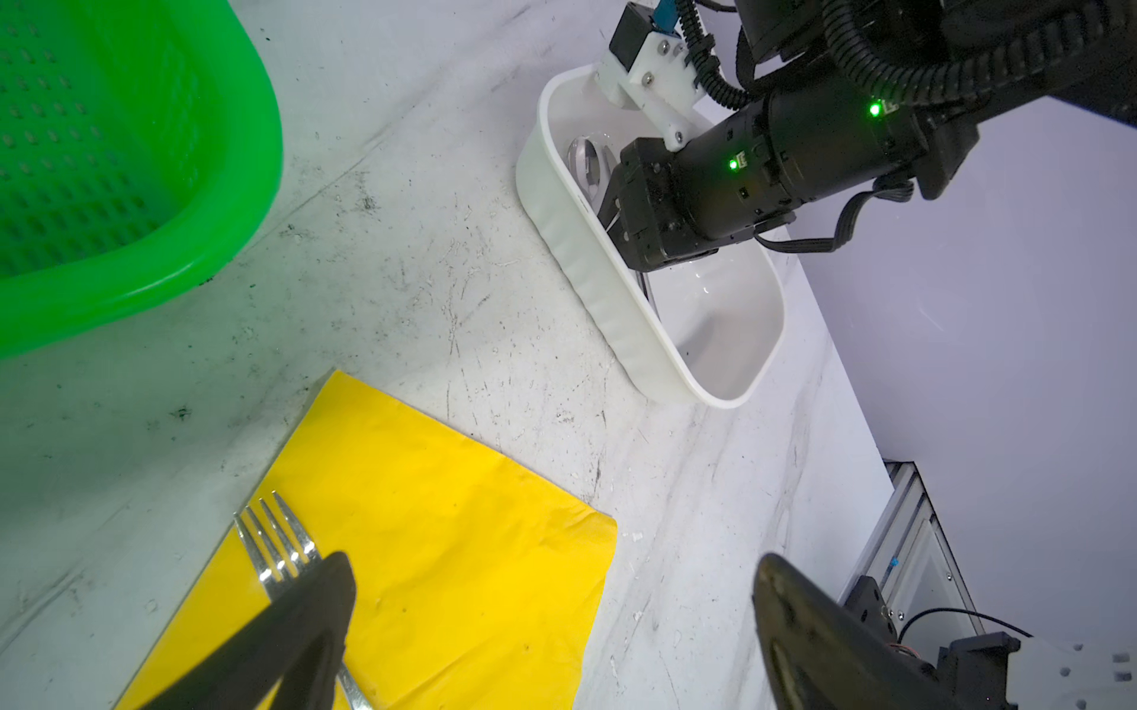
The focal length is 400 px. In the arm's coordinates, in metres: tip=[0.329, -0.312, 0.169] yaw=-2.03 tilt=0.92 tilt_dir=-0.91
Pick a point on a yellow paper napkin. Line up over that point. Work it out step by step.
Yellow paper napkin: pixel (443, 528)
Spot straight below the gripper: (417, 536)
Error right in the image: about 0.014 m
Error up in the image: about 0.004 m
Image right, in the arm's axes = (cos(yaw), sin(yaw)) = (cos(-2.03), sin(-2.03)) = (-0.443, -0.896)
Image up, in the arm's axes = (-sin(yaw), cos(yaw)) = (0.896, -0.443)
Move = error right * image right + error up * image up = 0.014 * (-0.443, -0.896) + 0.004 * (0.896, -0.443) = (-0.003, -0.014) m
Goal = tip + move = (0.329, -0.312) + (-0.003, -0.014) = (0.326, -0.326) m
Distance to move = sqrt((-0.003)^2 + (-0.014)^2) = 0.014 m
Lined up already (within 0.02 m)? 0.014 < 0.02, so yes
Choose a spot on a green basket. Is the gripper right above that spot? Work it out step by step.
Green basket: pixel (92, 184)
Spot straight below the gripper: (417, 536)
Error right in the image: about -0.156 m
Error up in the image: about 0.142 m
Image right, in the arm's axes = (cos(yaw), sin(yaw)) = (cos(-2.03), sin(-2.03)) = (-0.443, -0.896)
Image up, in the arm's axes = (-sin(yaw), cos(yaw)) = (0.896, -0.443)
Move = error right * image right + error up * image up = -0.156 * (-0.443, -0.896) + 0.142 * (0.896, -0.443) = (0.196, 0.077) m
Goal = tip + move = (0.329, -0.312) + (0.196, 0.077) = (0.525, -0.235) m
Distance to move = sqrt(0.196^2 + 0.077^2) = 0.211 m
Lined up (within 0.02 m)? 0.211 >= 0.02, so no
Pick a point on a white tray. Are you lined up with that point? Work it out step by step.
White tray: pixel (591, 277)
Spot straight below the gripper: (417, 536)
Error right in the image: about 0.094 m
Error up in the image: about 0.153 m
Image right, in the arm's axes = (cos(yaw), sin(yaw)) = (cos(-2.03), sin(-2.03)) = (-0.443, -0.896)
Image up, in the arm's axes = (-sin(yaw), cos(yaw)) = (0.896, -0.443)
Move = error right * image right + error up * image up = 0.094 * (-0.443, -0.896) + 0.153 * (0.896, -0.443) = (0.095, -0.152) m
Goal = tip + move = (0.329, -0.312) + (0.095, -0.152) = (0.424, -0.464) m
Distance to move = sqrt(0.095^2 + (-0.152)^2) = 0.179 m
Lined up (within 0.02 m)? 0.179 >= 0.02, so no
